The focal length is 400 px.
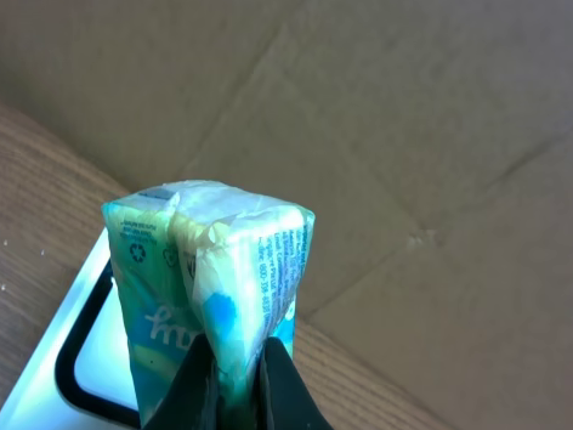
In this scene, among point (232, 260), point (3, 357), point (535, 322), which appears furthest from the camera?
point (535, 322)

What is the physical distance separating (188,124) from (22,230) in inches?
4.72

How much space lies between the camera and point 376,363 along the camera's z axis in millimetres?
330

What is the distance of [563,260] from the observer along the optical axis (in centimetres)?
24.5

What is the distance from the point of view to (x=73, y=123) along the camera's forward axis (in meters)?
0.28

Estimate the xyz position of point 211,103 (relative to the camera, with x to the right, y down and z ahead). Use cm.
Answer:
(-4.7, -7.0, 24.5)

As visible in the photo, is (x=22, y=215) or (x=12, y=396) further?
(x=22, y=215)

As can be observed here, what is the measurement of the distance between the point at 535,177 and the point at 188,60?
0.21 metres

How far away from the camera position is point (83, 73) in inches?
10.03

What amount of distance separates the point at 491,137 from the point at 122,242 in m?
0.20

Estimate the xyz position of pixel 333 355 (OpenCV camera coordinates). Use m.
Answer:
(0.036, 0.109, 0.310)

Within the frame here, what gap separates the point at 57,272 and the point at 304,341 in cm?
17.9

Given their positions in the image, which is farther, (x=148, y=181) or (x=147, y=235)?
(x=148, y=181)

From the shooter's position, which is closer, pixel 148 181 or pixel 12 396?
pixel 12 396

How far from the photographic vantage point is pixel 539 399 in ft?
1.01

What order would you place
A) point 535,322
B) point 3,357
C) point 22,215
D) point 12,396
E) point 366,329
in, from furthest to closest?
1. point 366,329
2. point 535,322
3. point 22,215
4. point 3,357
5. point 12,396

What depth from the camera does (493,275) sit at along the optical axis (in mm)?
262

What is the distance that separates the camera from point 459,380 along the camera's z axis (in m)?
0.32

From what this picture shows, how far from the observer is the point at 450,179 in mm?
235

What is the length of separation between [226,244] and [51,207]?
211 mm

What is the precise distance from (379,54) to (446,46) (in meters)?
0.03

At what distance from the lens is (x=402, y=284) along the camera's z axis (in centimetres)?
28.3

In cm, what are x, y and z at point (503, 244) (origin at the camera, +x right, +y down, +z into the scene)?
(13.0, 1.8, 24.9)
